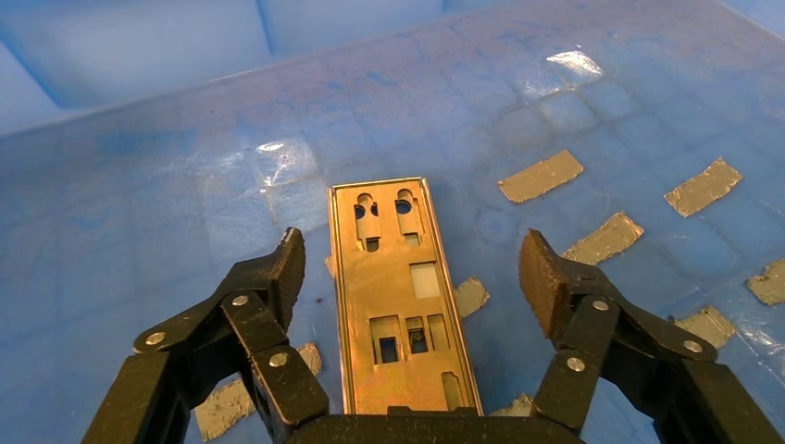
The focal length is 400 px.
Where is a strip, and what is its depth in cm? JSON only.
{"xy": [712, 184], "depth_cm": 21.6}
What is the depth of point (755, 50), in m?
0.284
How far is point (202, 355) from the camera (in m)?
0.101
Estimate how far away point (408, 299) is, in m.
0.171
